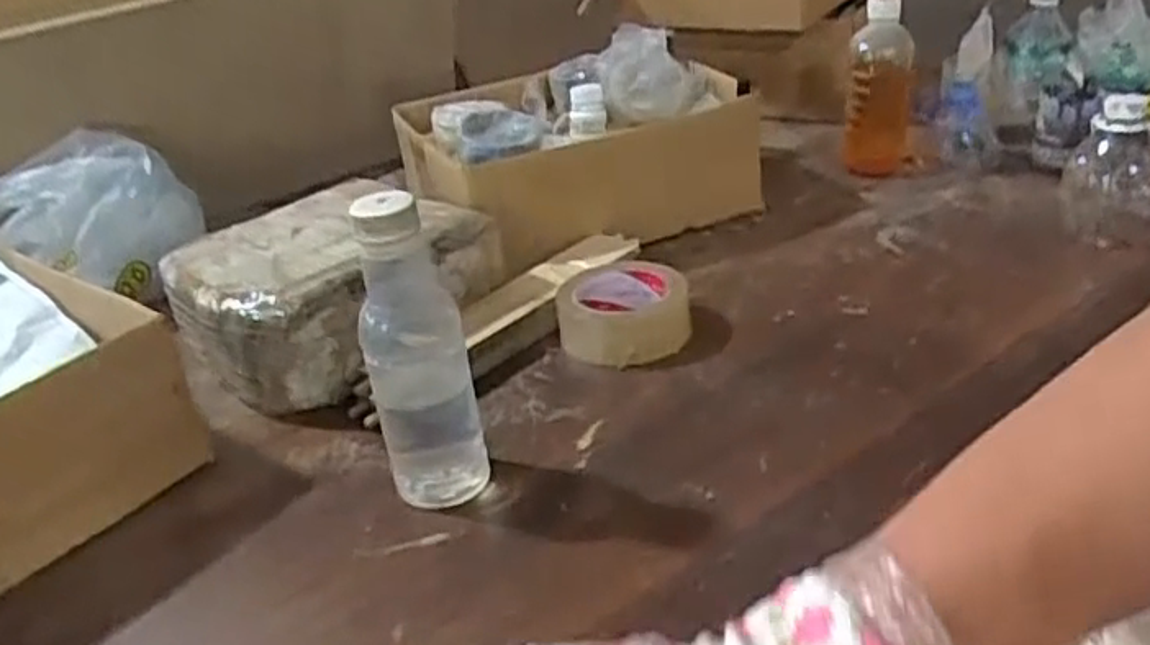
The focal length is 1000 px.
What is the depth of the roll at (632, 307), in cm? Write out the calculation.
Endpoints: (556, 314), (691, 314)
True size ≈ 11.4 cm
Apparent size = 691 - 556 = 135 px
Depth = focal length · true size / apparent size = 1000 · 11.4 / 135 = 84.4 cm
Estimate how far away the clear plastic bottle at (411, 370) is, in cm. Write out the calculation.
Endpoints: (383, 191), (445, 508)
True size ≈ 20.8 cm
Apparent size = √((445 - 383)² + (508 - 191)²) = 323 px
Depth = focal length · true size / apparent size = 1000 · 20.8 / 323 = 64.4 cm
